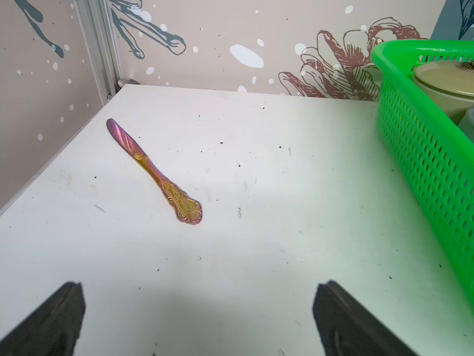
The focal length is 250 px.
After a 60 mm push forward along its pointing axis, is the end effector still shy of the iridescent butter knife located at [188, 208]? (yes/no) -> yes
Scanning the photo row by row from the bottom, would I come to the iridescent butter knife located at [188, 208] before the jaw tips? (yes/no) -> no
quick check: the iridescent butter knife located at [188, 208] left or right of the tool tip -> left
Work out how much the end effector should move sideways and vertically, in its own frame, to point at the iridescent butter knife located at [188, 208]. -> 12 mm to the left and 76 mm down
